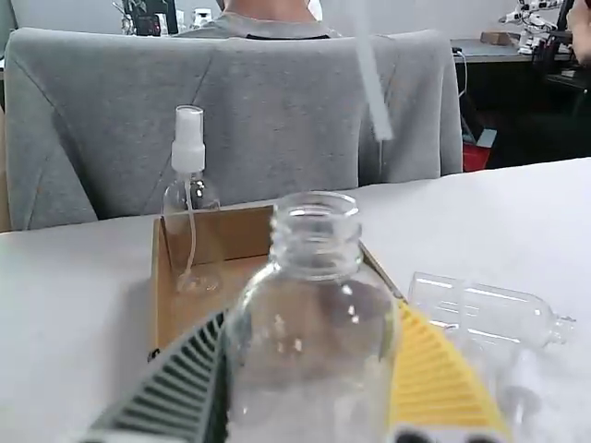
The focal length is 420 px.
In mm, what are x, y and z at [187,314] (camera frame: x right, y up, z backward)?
(-81, -68, -312)

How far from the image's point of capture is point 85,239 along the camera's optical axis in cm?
41.0

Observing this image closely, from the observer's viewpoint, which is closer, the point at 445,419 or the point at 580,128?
the point at 445,419

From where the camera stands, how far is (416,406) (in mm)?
107

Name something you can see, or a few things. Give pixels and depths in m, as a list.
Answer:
- bottle [312, 315]: 0.116 m

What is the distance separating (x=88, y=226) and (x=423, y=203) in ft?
1.199

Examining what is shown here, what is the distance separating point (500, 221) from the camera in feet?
1.446

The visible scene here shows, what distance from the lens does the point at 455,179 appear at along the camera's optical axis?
1.762ft

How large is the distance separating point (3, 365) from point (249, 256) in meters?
0.194

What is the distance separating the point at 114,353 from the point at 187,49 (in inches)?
10.74

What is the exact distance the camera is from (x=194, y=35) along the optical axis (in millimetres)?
400

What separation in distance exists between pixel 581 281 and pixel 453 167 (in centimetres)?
25.1

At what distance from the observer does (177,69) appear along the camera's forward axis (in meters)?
0.396

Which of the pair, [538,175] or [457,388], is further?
[538,175]

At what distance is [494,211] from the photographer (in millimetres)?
461

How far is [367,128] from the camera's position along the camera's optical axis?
500 millimetres

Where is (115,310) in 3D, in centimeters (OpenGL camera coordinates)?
(-13.8, -6.7, -32.0)

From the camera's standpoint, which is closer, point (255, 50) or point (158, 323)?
point (158, 323)
